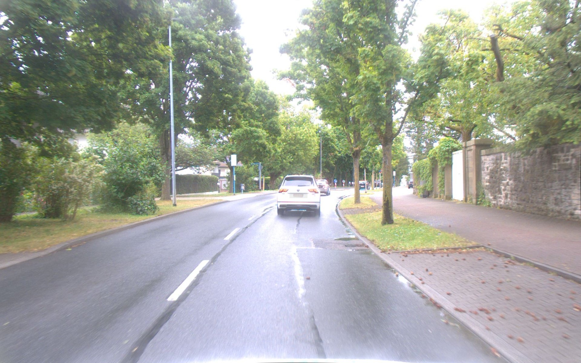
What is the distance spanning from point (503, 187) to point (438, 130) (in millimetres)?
13068

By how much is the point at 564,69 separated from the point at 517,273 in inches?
323

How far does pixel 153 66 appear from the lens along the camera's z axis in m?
12.6

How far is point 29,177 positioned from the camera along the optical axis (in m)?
14.7

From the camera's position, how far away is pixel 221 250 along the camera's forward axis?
411 inches

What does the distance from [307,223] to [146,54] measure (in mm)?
7837

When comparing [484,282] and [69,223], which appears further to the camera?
[69,223]

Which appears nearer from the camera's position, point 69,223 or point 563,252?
point 563,252

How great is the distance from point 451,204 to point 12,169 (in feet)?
53.2

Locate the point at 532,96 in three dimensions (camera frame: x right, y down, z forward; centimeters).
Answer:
(652, -217, 1346)

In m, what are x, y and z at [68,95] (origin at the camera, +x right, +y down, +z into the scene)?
(-5.60, -1.96, 12.06)

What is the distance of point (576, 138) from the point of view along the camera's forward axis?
37.1ft

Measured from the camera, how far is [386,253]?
10.3 m

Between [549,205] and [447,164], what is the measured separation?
1004 cm

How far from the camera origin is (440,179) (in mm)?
24422

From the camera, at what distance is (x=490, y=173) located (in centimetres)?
1824

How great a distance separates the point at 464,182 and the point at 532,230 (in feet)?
31.3

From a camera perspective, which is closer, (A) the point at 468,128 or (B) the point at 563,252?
(B) the point at 563,252

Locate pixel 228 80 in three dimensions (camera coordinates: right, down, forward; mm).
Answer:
(-3938, -5485, 28697)

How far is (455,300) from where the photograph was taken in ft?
20.7

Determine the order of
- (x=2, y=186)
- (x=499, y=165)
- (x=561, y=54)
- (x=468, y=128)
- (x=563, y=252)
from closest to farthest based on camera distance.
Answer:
(x=563, y=252) → (x=561, y=54) → (x=2, y=186) → (x=499, y=165) → (x=468, y=128)

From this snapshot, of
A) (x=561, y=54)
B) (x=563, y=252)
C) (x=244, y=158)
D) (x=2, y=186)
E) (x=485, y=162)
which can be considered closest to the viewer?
(x=563, y=252)

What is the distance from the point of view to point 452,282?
726 cm
